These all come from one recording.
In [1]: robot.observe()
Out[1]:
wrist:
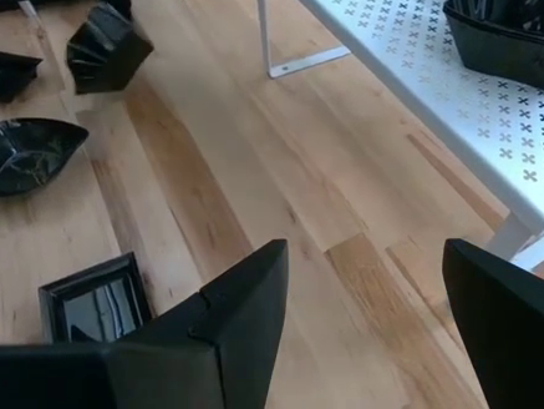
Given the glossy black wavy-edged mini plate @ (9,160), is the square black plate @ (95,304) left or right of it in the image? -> Right.
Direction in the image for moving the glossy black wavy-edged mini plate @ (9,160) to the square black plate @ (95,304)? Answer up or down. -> Down.
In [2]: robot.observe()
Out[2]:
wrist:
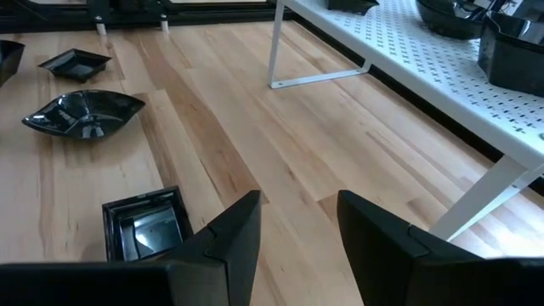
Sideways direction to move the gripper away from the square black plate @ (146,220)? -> Right.
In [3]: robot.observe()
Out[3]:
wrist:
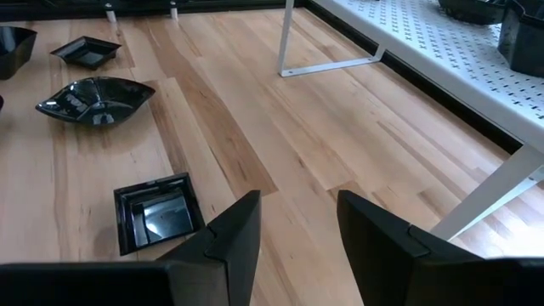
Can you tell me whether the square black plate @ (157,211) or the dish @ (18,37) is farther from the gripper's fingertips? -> The dish.
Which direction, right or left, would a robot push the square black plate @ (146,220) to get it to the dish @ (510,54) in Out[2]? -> Right.
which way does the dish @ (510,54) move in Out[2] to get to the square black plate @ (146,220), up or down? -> Down.
